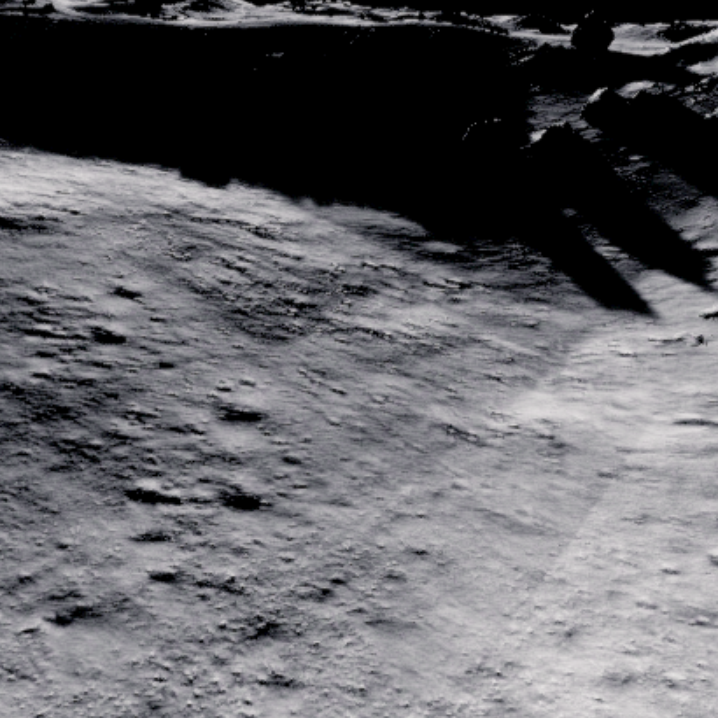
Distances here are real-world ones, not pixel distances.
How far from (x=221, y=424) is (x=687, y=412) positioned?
13.9m

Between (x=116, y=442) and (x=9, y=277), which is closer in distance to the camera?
(x=116, y=442)

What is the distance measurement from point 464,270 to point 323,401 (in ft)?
43.0

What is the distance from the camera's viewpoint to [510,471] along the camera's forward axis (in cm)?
1539

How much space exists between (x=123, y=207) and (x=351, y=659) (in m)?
24.2

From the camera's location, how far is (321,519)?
12987 mm

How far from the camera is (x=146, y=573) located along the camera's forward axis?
10969 millimetres

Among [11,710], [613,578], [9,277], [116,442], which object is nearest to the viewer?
[11,710]

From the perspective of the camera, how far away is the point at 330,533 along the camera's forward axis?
41.6ft

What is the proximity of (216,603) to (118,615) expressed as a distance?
1795mm

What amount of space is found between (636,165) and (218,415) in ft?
96.4

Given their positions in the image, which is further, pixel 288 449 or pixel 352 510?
pixel 288 449

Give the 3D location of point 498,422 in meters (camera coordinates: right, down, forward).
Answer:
(4.09, 1.89, 17.34)

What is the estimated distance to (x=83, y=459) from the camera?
520 inches

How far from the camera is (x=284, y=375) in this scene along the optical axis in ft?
57.3

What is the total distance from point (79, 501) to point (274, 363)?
740 centimetres

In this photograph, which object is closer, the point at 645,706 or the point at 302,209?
the point at 645,706

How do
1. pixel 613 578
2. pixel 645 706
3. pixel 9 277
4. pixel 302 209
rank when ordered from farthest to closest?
pixel 302 209, pixel 9 277, pixel 613 578, pixel 645 706

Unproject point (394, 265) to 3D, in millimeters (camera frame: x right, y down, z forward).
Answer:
(1577, -4419, 26403)

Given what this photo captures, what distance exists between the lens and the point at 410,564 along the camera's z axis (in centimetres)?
1228

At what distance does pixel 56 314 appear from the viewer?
18.0 m

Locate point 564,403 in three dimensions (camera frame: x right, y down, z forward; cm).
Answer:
(639, 138, 1843)

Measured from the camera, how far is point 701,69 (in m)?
41.6
